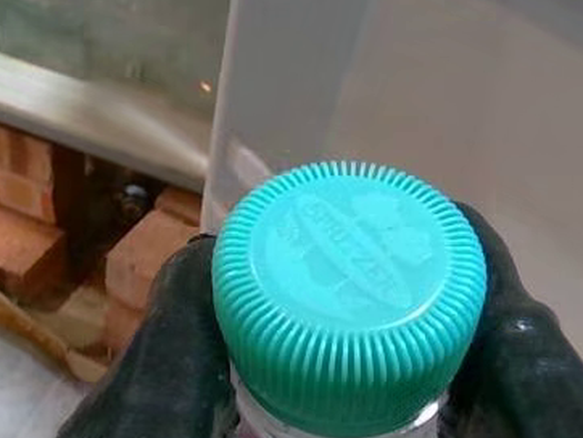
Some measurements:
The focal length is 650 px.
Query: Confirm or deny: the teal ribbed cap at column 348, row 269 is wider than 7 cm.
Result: no
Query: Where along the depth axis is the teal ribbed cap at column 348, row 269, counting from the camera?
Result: 7.2 cm
